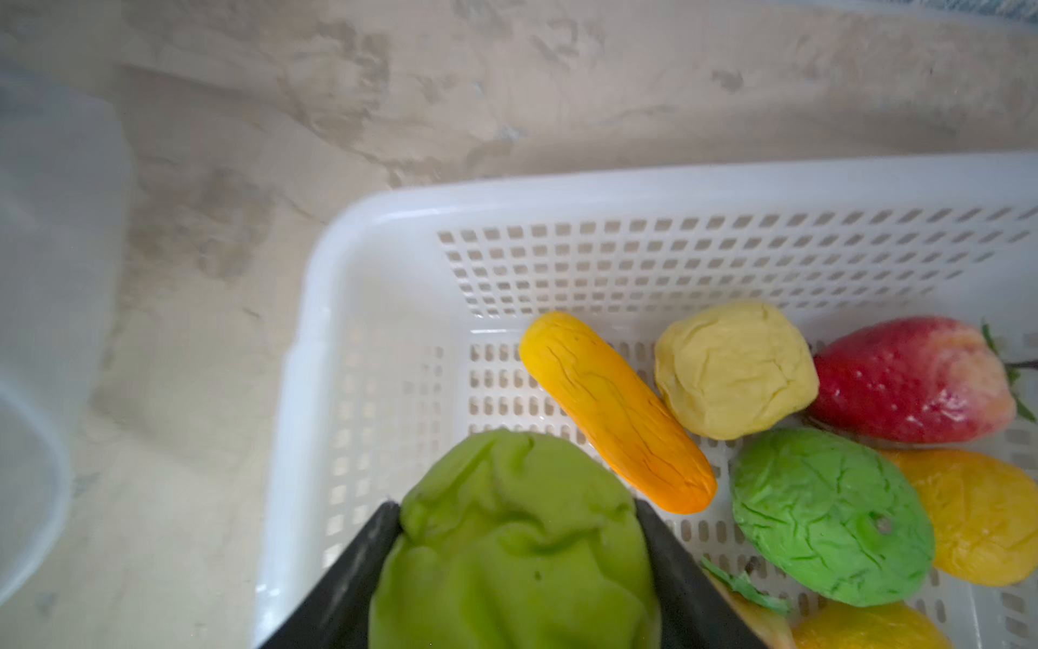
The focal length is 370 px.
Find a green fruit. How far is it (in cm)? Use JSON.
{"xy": [827, 508], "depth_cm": 14.8}
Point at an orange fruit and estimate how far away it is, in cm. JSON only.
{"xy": [892, 625], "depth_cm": 15.5}
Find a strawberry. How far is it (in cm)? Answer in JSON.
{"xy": [913, 379], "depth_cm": 16.8}
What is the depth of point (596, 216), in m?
0.15
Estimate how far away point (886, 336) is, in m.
0.18
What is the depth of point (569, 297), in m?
0.21
